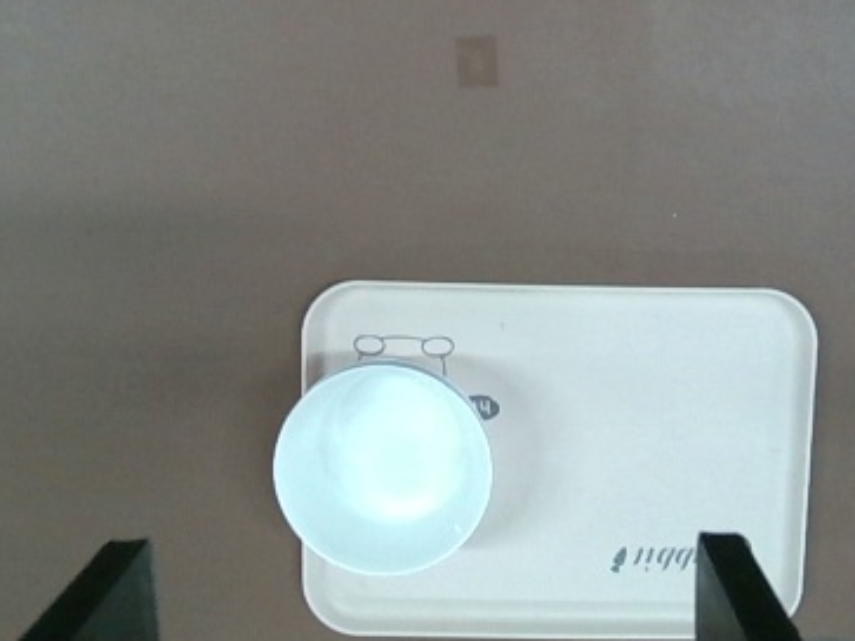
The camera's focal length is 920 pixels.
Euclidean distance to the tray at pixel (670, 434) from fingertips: 417 mm
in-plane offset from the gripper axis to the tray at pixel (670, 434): 121 mm right; 110 mm down
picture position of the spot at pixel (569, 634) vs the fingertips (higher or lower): lower
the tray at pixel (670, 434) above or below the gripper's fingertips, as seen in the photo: above
